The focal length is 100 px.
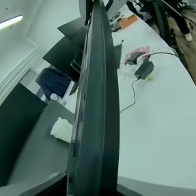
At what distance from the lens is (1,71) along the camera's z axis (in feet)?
8.264

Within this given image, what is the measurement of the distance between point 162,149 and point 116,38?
134.7 cm

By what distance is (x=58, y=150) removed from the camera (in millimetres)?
444

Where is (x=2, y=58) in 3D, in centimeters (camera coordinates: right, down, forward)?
(-312.1, -158.4, 263.6)

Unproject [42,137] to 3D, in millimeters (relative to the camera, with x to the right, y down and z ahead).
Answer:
(-255, 173, 402)

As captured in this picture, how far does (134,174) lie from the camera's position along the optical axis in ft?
0.872

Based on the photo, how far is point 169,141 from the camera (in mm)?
276

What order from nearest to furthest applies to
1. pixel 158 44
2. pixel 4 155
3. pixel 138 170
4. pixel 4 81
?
1. pixel 138 170
2. pixel 4 155
3. pixel 158 44
4. pixel 4 81

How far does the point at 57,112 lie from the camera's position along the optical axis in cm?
51.9

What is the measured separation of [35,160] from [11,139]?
0.647 ft

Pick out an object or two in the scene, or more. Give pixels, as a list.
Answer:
- keyboard (94,114)

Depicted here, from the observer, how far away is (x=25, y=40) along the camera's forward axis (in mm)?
3617

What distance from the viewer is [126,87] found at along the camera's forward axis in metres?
0.585

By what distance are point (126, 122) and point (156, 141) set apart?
6.06 inches

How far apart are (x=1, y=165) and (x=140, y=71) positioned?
80.7 cm

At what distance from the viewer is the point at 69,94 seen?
1249mm

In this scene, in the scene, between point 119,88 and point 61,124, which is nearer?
point 61,124

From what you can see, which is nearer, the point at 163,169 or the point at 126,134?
the point at 163,169
